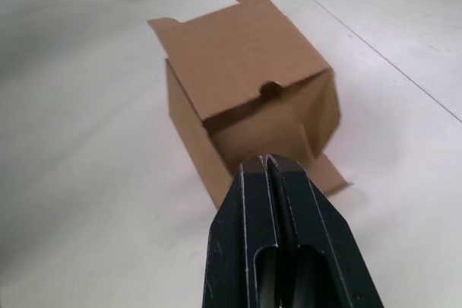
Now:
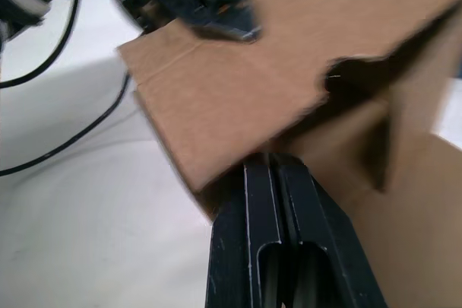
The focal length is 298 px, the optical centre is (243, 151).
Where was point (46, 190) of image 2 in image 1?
[28, 89]
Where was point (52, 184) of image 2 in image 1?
[32, 84]
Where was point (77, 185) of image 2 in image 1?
[55, 82]
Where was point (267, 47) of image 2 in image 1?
moved
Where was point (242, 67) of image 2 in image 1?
moved
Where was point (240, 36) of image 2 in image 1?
moved
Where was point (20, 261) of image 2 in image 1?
[16, 142]
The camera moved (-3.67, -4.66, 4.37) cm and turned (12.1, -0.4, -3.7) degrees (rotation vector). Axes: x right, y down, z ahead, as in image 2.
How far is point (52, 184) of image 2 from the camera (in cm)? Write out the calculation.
In image 1: (32, 84)
Lens distortion: small
Without the rotation = (32, 84) rotated by (-12.1, 0.4, 3.7) degrees = (44, 135)
Parallax in y = 135 − 184 = -49 px
Pixels from centre = 135 − 151 = -16 px
Depth = (focal length × move down − pixels from centre × move ahead) / parallax = (298 × (-4.66) − (-16) × 4.37) / (-49) = (-1388.68 − (-69.92)) / (-49) = -1318.76 / (-49) = 26.9 cm
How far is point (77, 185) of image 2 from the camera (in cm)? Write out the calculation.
In image 1: (55, 82)
Lens distortion: small
Without the rotation = (55, 82) rotated by (-12.1, 0.4, 3.7) degrees = (66, 135)
Parallax in y = 135 − 185 = -50 px
Pixels from centre = 135 − 151 = -16 px
Depth = (focal length × move down − pixels from centre × move ahead) / parallax = (298 × (-4.66) − (-16) × 4.37) / (-50) = (-1388.68 − (-69.92)) / (-50) = -1318.76 / (-50) = 26.4 cm
